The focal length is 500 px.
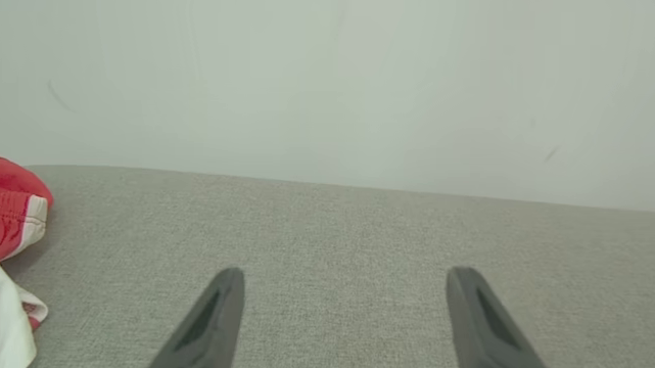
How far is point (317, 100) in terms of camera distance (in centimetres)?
61.9

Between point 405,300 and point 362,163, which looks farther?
point 362,163

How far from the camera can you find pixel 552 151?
2.062 ft

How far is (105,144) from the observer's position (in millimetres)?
647

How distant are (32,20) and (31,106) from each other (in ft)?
0.331

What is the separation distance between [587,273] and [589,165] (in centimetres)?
34.4

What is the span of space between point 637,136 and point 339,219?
1.464 feet

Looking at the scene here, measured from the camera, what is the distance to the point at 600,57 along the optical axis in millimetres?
587

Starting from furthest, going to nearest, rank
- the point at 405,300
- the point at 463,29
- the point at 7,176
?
the point at 463,29
the point at 7,176
the point at 405,300

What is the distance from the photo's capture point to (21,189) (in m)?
0.372

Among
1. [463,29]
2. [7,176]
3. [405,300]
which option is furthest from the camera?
[463,29]

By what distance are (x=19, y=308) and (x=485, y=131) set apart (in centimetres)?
53.4

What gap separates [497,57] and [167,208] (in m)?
0.411

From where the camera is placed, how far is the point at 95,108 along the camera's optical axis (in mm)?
630

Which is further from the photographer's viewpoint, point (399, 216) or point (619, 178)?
point (619, 178)

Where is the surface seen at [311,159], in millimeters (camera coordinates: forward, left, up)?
(645, 19, 29)

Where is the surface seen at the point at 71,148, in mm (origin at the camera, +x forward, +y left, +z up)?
(650, 326, 44)

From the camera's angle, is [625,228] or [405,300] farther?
[625,228]

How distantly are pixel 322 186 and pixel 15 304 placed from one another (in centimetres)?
28.0

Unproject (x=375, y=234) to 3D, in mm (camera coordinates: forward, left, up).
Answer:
(368, -37, -38)

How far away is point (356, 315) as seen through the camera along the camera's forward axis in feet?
0.909

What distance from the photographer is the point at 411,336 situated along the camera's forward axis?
0.263m

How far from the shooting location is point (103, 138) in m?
0.644
